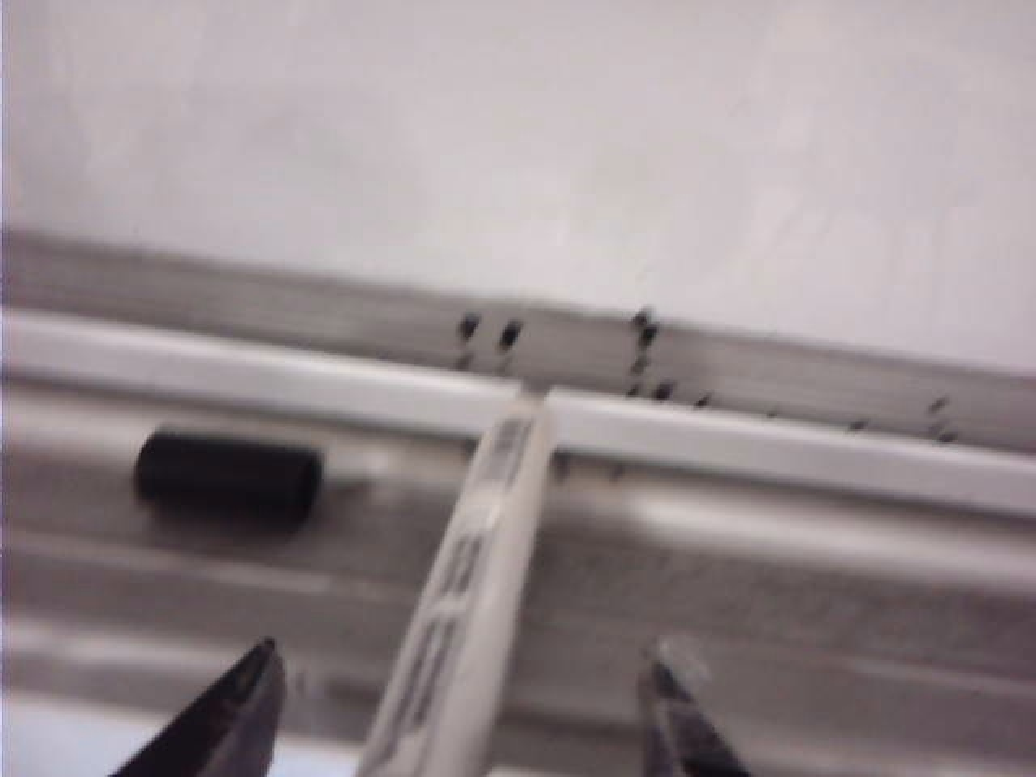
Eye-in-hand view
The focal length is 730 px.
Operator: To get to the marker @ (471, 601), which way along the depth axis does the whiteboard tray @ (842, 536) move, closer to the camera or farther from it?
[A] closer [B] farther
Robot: [A] closer
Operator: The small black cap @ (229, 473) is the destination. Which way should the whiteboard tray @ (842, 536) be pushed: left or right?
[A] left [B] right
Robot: [A] left
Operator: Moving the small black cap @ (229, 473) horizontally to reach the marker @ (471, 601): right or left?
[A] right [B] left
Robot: [A] right
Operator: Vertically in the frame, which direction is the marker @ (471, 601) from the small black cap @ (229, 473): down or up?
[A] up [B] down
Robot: [B] down
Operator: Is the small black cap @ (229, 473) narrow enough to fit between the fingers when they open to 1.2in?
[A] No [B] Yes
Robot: [B] Yes
